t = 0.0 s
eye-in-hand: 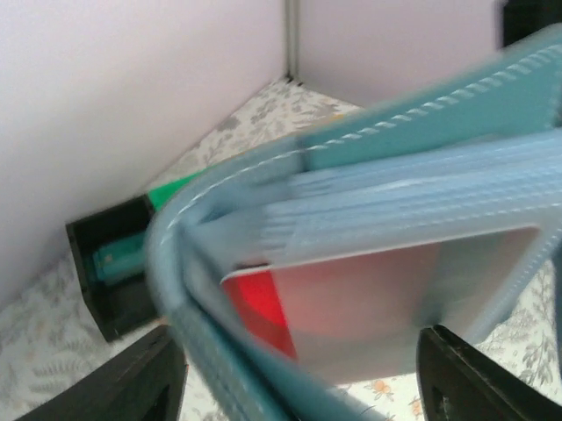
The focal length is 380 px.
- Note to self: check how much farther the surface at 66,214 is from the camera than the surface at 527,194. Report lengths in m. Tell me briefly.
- 0.517 m farther.
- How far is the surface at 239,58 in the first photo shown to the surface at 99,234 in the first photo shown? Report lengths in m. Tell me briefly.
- Best guess: 0.442 m.
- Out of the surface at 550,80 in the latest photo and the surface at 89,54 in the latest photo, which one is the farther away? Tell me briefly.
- The surface at 89,54 in the latest photo lies farther out.
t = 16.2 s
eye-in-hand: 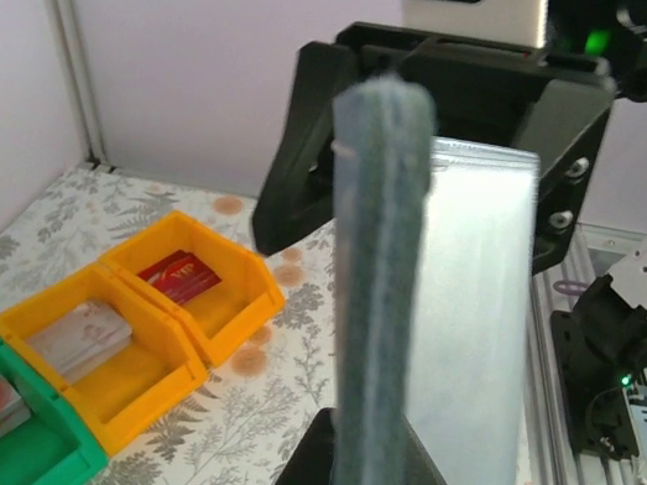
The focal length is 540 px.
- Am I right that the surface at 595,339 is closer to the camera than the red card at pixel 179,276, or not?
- yes
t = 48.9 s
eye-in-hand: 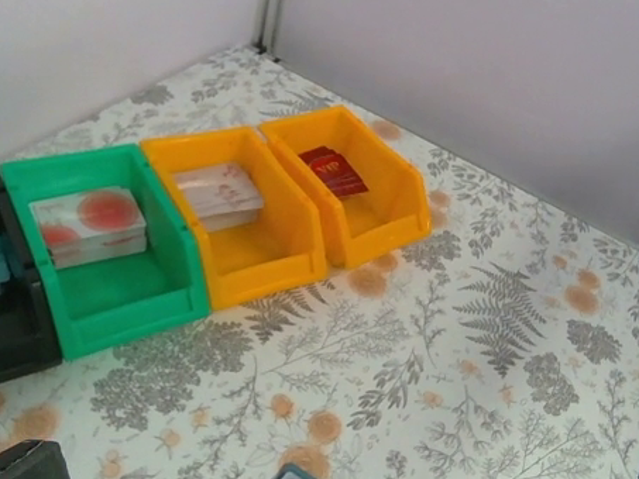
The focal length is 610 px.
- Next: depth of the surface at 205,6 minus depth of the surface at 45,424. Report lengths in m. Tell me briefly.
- The surface at 205,6 sits 0.362 m further back.
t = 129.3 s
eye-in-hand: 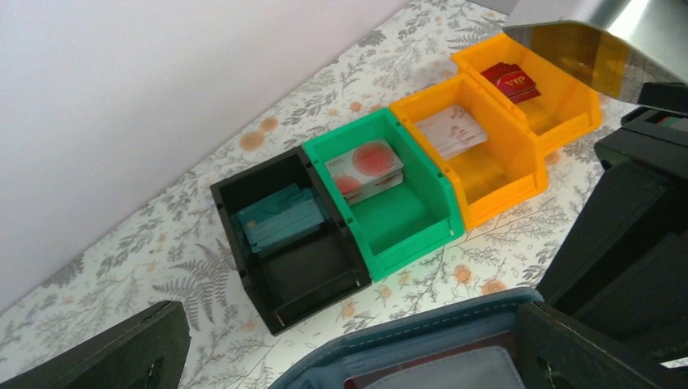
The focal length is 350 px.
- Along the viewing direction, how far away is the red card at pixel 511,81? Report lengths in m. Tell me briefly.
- The depth is 0.513 m.
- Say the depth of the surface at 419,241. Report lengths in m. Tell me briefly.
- 0.389 m or so.
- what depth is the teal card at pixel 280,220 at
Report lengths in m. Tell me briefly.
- The depth is 0.443 m.
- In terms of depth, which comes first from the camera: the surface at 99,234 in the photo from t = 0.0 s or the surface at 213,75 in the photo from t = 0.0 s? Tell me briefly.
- That's the surface at 99,234 in the photo from t = 0.0 s.
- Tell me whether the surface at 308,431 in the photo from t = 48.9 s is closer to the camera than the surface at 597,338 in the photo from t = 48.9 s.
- yes
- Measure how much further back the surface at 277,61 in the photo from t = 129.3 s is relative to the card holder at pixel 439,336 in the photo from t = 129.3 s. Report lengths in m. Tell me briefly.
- by 0.442 m
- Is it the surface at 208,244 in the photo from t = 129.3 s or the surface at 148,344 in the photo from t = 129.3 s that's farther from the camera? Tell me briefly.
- It's the surface at 208,244 in the photo from t = 129.3 s.
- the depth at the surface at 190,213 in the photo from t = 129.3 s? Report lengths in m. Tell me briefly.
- Estimated at 0.493 m.
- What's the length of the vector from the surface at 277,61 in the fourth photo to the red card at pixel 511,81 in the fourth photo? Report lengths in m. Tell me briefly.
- Best guess: 0.354 m.
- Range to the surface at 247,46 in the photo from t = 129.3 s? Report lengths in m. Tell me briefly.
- Approximately 0.490 m.
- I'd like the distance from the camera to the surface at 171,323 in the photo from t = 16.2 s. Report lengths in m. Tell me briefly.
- I'd say 0.552 m.
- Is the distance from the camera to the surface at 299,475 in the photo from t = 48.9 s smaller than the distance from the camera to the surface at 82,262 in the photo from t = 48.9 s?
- yes
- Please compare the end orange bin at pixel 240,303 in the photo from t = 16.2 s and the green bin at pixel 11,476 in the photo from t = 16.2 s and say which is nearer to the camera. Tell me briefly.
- The green bin is nearer the lens.
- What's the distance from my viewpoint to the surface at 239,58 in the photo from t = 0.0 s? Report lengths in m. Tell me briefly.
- Around 0.777 m.
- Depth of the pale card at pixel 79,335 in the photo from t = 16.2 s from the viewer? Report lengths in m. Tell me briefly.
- Maybe 0.575 m.
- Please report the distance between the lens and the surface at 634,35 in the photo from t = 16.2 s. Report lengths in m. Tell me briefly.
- Looks like 0.234 m.
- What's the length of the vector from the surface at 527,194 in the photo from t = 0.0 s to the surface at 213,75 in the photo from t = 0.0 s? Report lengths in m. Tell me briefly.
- About 0.738 m apart.
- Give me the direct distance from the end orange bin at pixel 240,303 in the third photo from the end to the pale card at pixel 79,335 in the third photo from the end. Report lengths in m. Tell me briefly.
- roughly 0.181 m
